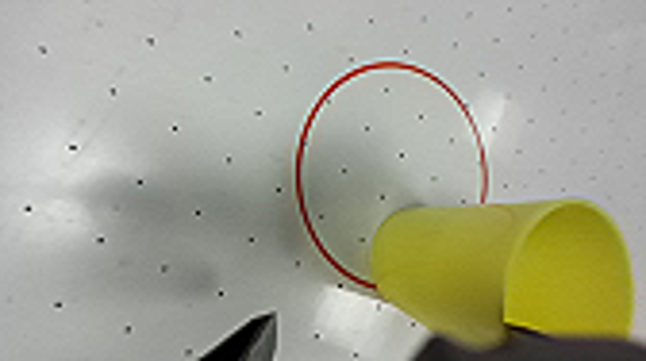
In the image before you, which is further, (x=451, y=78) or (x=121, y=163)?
(x=451, y=78)

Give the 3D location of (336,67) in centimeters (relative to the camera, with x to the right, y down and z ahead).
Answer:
(0.6, -5.3, 16.2)

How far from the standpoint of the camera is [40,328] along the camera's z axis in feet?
0.366

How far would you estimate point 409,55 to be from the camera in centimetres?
18.0

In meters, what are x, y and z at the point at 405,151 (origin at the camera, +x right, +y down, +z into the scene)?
(0.042, -0.015, 0.178)

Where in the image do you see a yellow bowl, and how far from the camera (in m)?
[501,270], 0.101 m

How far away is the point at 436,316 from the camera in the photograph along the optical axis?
12.9 centimetres

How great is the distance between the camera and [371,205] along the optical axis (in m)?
0.169

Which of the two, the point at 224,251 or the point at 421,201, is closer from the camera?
the point at 224,251

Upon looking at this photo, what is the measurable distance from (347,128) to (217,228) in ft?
0.241

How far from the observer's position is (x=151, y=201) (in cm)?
12.8

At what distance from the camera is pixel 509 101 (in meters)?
0.212

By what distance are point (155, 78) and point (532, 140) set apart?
217 mm

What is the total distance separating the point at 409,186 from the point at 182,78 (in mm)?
117

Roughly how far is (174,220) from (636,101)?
13.61 inches

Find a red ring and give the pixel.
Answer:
(390,174)

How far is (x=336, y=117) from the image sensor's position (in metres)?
0.161

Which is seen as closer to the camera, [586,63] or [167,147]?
[167,147]

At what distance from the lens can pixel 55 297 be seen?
114 mm
